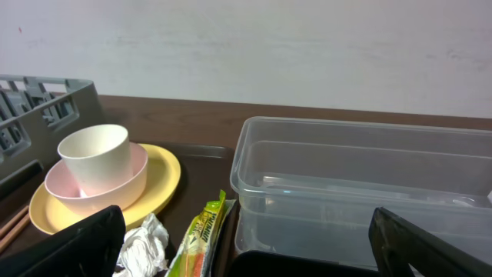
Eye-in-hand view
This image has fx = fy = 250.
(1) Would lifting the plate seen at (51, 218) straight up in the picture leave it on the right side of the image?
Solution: no
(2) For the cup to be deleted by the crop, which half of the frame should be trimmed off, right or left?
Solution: left
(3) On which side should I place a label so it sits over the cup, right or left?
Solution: left
